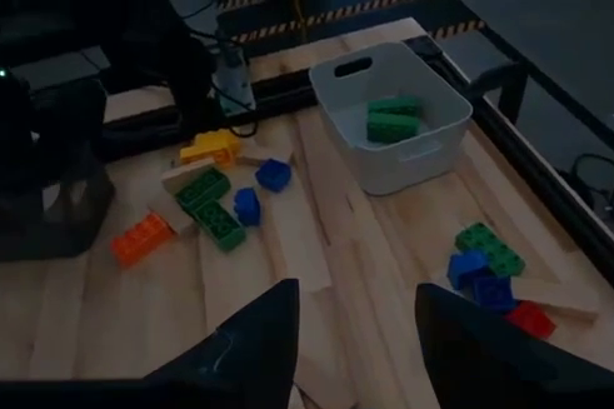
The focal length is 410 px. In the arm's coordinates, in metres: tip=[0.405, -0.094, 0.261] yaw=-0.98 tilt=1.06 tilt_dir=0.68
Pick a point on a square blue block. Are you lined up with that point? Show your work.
Square blue block: at (493, 295)
Going straight down, the gripper lands: below the picture
Error right in the picture: about 0.106 m
Error up in the picture: about 0.133 m
Picture right, in the arm's axes = (cos(yaw), sin(yaw)) = (cos(-0.98), sin(-0.98)) = (0.557, -0.830)
Picture up, in the arm's axes = (-sin(yaw), cos(yaw)) = (0.830, 0.557)
Move = error right * picture right + error up * picture up = 0.106 * (0.557, -0.830) + 0.133 * (0.830, 0.557) = (0.169, -0.014) m
Goal = tip + move = (0.405, -0.094) + (0.169, -0.014) = (0.574, -0.108) m
Length of the move = sqrt(0.169^2 + (-0.014)^2) = 0.170 m
Lined up (within 0.02 m)? 0.170 >= 0.02, so no
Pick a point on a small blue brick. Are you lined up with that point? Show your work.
Small blue brick: at (246, 201)
Going straight down, the gripper lands: below the picture
Error right in the picture: about -0.136 m
Error up in the picture: about 0.267 m
Picture right, in the arm's axes = (cos(yaw), sin(yaw)) = (cos(-0.98), sin(-0.98)) = (0.557, -0.830)
Picture up, in the arm's axes = (-sin(yaw), cos(yaw)) = (0.830, 0.557)
Move = error right * picture right + error up * picture up = -0.136 * (0.557, -0.830) + 0.267 * (0.830, 0.557) = (0.146, 0.262) m
Goal = tip + move = (0.405, -0.094) + (0.146, 0.262) = (0.551, 0.168) m
Length of the move = sqrt(0.146^2 + 0.262^2) = 0.300 m
Lined up (within 0.02 m)? 0.300 >= 0.02, so no
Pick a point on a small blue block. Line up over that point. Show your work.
Small blue block: at (274, 174)
Going straight down, the gripper lands: below the picture
Error right in the picture: about -0.110 m
Error up in the picture: about 0.318 m
Picture right, in the arm's axes = (cos(yaw), sin(yaw)) = (cos(-0.98), sin(-0.98)) = (0.557, -0.830)
Picture up, in the arm's axes = (-sin(yaw), cos(yaw)) = (0.830, 0.557)
Move = error right * picture right + error up * picture up = -0.110 * (0.557, -0.830) + 0.318 * (0.830, 0.557) = (0.203, 0.268) m
Goal = tip + move = (0.405, -0.094) + (0.203, 0.268) = (0.608, 0.174) m
Length of the move = sqrt(0.203^2 + 0.268^2) = 0.336 m
Already lined up (within 0.02 m)? 0.336 >= 0.02, so no
